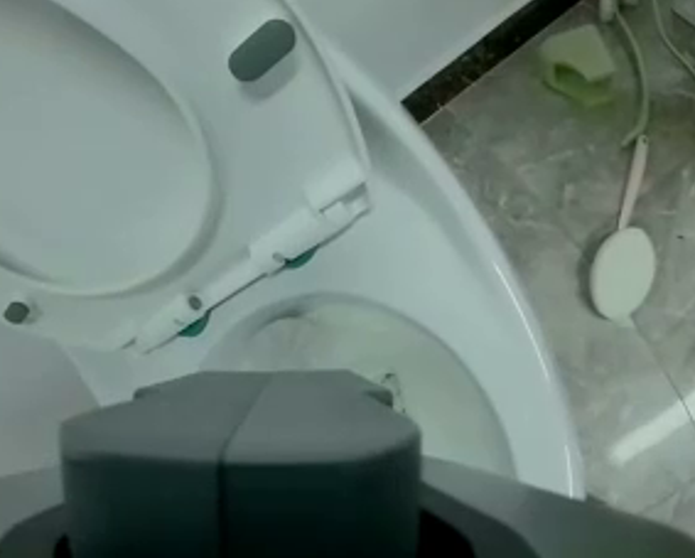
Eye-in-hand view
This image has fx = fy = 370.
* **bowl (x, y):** (475, 374)
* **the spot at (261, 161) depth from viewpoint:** 23.6 centimeters
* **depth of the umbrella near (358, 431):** No umbrella in view
